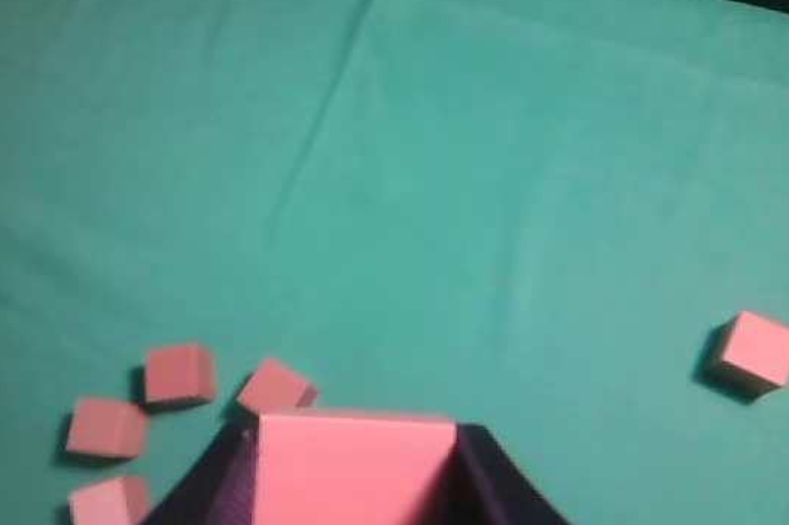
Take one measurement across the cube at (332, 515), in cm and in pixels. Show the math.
Actual size ≈ 2.8 cm
Opposite edges: (255, 511), (447, 523)
Apparent size = √((447 - 255)² + (523 - 511)²) = 192 px
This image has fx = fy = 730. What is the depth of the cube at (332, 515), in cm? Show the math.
Distance = focal length × actual size / apparent size = 730 × 2.8 / 192 = 10.6 cm
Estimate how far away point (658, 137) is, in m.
0.451
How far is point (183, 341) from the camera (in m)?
0.456
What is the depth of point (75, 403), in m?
0.453
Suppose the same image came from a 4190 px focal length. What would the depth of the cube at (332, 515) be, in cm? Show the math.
Distance = focal length × actual size / apparent size = 4190 × 2.8 / 192 = 61.1 cm
